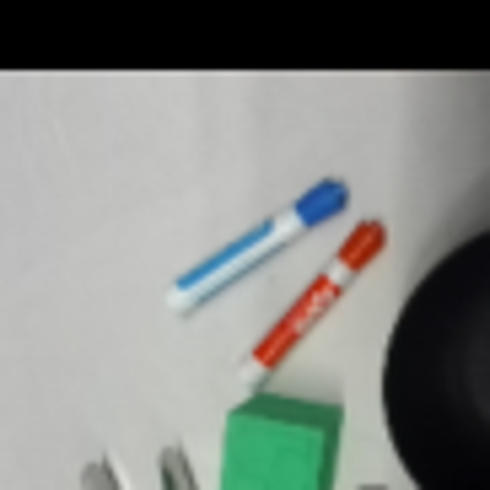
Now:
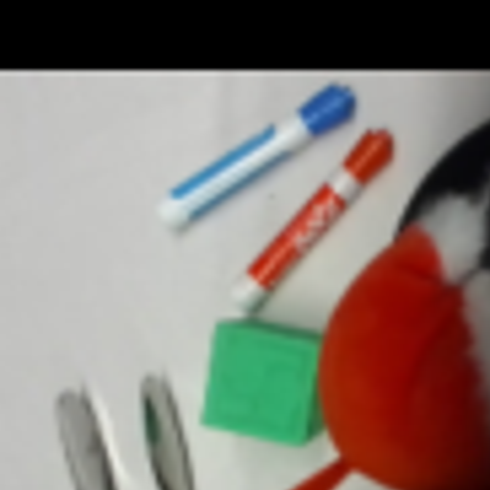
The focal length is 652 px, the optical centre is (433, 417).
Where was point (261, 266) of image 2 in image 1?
[265, 349]
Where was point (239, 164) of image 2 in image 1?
[240, 256]
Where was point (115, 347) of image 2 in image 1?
[132, 420]
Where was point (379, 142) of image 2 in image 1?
[372, 234]
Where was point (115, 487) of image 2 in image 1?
out of view
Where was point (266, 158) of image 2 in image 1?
[265, 250]
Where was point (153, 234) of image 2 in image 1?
[161, 319]
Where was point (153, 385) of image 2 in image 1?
[170, 455]
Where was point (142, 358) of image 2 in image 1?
[158, 429]
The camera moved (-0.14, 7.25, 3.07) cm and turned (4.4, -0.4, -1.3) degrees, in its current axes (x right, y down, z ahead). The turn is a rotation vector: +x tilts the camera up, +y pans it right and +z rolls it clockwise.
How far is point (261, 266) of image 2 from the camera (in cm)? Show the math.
Same point in image 1: (265, 349)
Lens distortion: small
Without the rotation = (265, 349) rotated by (-4.4, 0.4, 1.3) degrees = (272, 396)
Parallax in y = 396 - 266 = 130 px
Pixels from centre = 396 - 417 = -21 px
Depth = (focal length × move down - pixels from centre × move ahead) / parallax = (652 × 7.25 - (-21) × 3.07) / 130 = (4727 - (-64.47)) / 130 = 4791.47 / 130 = 36.9 cm
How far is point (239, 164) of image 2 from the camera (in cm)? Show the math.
Same point in image 1: (240, 256)
Lens distortion: small
Without the rotation = (240, 256) rotated by (-4.4, 0.4, 1.3) degrees = (251, 304)
Parallax in y = 304 - 164 = 140 px
Pixels from centre = 304 - 417 = -113 px
Depth = (focal length × move down - pixels from centre × move ahead) / parallax = (652 × 7.25 - (-113) × 3.07) / 140 = (4727 - (-346.91)) / 140 = 5073.91 / 140 = 36.2 cm
